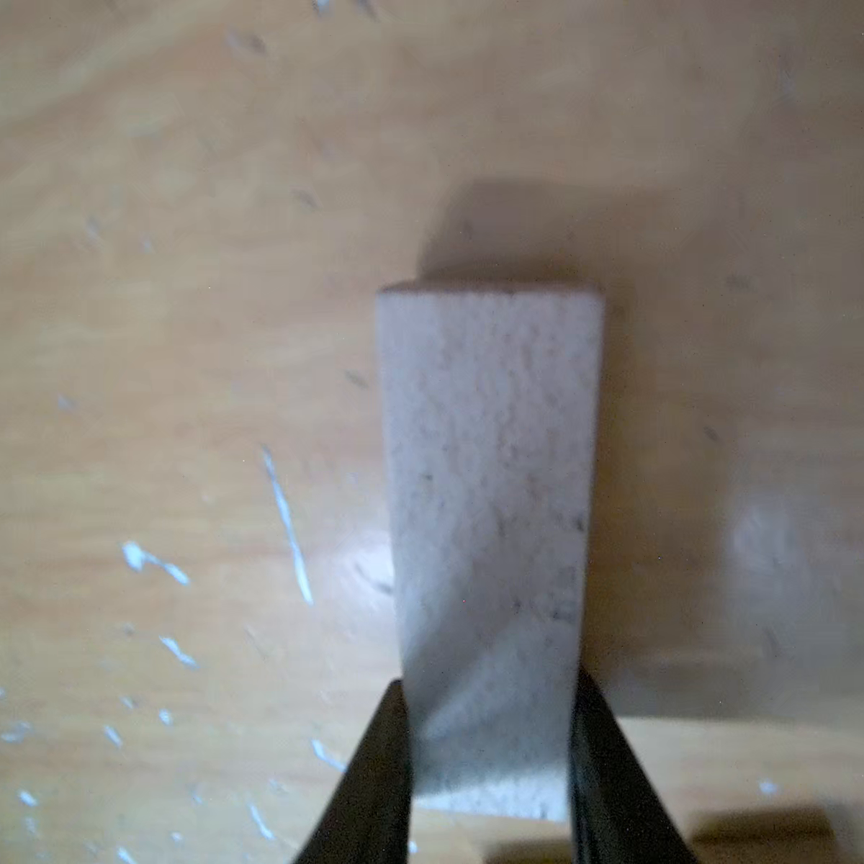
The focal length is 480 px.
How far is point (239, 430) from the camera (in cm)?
8.9
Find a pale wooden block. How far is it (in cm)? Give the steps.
Position in the image: (489, 475)
Endpoints: (392, 542), (585, 553)
Apparent size = √((585 − 392)² + (553 − 542)²) = 193 px
Physical size ≈ 2.8 cm
Distance from the camera = focal length × physical size / apparent size = 480 × 2.8 / 193 = 7.0 cm
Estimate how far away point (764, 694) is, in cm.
8.3
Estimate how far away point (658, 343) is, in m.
0.069
